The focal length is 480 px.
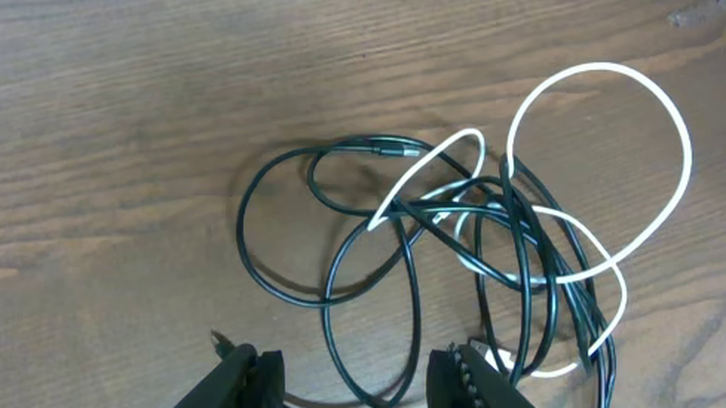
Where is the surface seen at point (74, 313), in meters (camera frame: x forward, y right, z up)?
(0.305, -0.185, -0.070)

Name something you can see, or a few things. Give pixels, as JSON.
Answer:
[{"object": "white cord", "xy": [603, 66]}]

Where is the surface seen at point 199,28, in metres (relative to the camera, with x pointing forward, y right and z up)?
(0.375, -0.129, 0.138)

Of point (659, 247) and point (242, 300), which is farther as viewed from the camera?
point (659, 247)

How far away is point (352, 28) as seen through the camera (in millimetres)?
390

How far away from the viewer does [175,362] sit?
0.996ft

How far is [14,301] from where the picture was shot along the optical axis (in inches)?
11.94

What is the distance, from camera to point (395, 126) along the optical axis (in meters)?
0.368

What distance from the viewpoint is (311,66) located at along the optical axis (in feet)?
1.233

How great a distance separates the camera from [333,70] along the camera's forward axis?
0.377 metres

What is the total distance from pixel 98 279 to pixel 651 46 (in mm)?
474

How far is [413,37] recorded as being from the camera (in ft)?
1.290

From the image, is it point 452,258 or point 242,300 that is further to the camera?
point 452,258

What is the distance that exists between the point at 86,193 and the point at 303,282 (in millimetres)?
162

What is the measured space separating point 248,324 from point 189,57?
0.207 m

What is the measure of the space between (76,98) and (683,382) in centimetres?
47.7

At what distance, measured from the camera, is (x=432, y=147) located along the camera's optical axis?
364 millimetres

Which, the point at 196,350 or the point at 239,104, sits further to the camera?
the point at 239,104
